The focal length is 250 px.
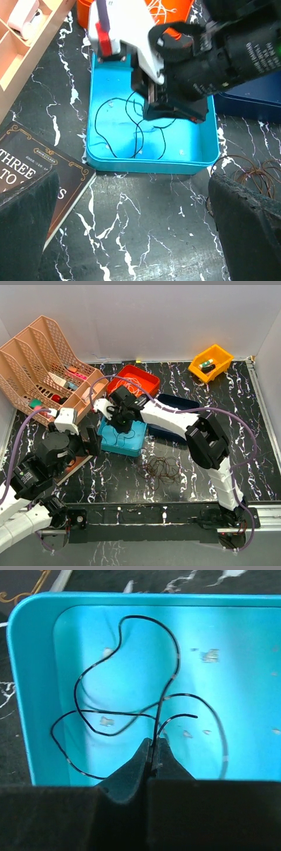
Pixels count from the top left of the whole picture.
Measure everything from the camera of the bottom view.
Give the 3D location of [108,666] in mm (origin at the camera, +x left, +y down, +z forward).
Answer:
(22, -31, 183)

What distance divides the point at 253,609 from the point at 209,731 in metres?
0.092

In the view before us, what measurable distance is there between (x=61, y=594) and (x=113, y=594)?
0.024 m

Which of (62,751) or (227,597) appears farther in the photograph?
(62,751)

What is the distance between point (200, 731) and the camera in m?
0.191

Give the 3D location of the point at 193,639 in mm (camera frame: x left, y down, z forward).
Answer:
(-37, -49, 173)

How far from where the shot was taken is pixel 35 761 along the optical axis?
14.9cm

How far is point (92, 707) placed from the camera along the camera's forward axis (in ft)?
0.631

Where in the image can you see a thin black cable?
[118, 663]

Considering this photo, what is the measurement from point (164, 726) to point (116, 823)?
0.146 meters

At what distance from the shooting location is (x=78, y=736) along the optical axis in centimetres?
20.0

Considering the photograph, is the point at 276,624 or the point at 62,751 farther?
the point at 62,751

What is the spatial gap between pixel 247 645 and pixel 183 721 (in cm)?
7.1

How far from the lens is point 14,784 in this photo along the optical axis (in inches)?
8.58

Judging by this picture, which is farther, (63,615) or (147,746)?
(63,615)

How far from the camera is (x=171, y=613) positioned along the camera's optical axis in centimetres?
17.0

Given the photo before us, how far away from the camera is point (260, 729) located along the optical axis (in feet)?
0.613

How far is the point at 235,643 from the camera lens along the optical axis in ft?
0.563
